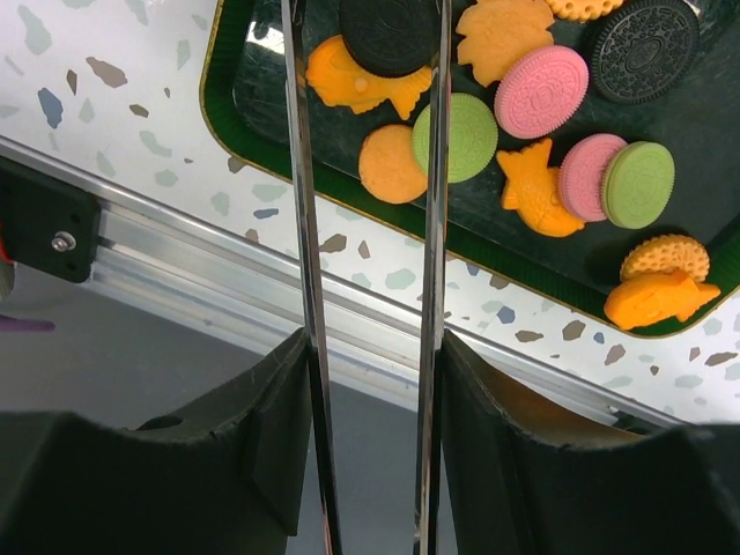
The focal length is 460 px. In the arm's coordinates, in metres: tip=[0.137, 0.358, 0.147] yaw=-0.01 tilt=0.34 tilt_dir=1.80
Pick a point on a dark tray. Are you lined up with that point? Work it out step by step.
Dark tray: at (695, 120)
Going straight down, the gripper lands at: (395, 200)
Gap right in the image ≈ 0.152 m
Gap up in the image ≈ 0.045 m
Image right, in the arm's axes = (cos(yaw), sin(yaw)) = (cos(-0.01), sin(-0.01)) = (1.000, -0.010)
Image up, in the arm's axes = (-sin(yaw), cos(yaw)) = (0.010, 1.000)
Move = gap right · image right + gap up · image up = 0.152 · (1.000, -0.010) + 0.045 · (0.010, 1.000) = (0.152, 0.043) m
New position = tip + move = (0.137, 0.358) + (0.152, 0.043) = (0.289, 0.401) m
Distance to move = √(0.152² + 0.043²) = 0.158 m
Lined up (within 0.02 m)? 0.158 ≥ 0.02, so no
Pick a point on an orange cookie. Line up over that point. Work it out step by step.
Orange cookie: at (391, 176)
Going straight down, the gripper lands at: (395, 200)
Gap right in the image ≈ -0.003 m
Gap up in the image ≈ 0.014 m
Image right, in the arm's axes = (cos(yaw), sin(yaw)) = (cos(-0.01), sin(-0.01)) = (1.000, -0.010)
Image up, in the arm's axes = (-sin(yaw), cos(yaw)) = (0.010, 1.000)
Move = gap right · image right + gap up · image up = -0.003 · (1.000, -0.010) + 0.014 · (0.010, 1.000) = (-0.003, 0.014) m
New position = tip + move = (0.137, 0.358) + (-0.003, 0.014) = (0.134, 0.372) m
Distance to move = √((-0.003)² + 0.014²) = 0.014 m
Lined up before moving (within 0.02 m)? 0.014 < 0.02, so yes
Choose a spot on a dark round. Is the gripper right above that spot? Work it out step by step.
Dark round: at (645, 45)
Going straight down, the gripper lands at: (395, 200)
Gap right in the image ≈ 0.110 m
Gap up in the image ≈ 0.079 m
Image right, in the arm's axes = (cos(yaw), sin(yaw)) = (cos(-0.01), sin(-0.01)) = (1.000, -0.010)
Image up, in the arm's axes = (-sin(yaw), cos(yaw)) = (0.010, 1.000)
Move = gap right · image right + gap up · image up = 0.110 · (1.000, -0.010) + 0.079 · (0.010, 1.000) = (0.111, 0.078) m
New position = tip + move = (0.137, 0.358) + (0.111, 0.078) = (0.248, 0.436) m
Distance to move = √(0.111² + 0.078²) = 0.136 m
Lined up (within 0.02 m)? 0.136 ≥ 0.02, so no
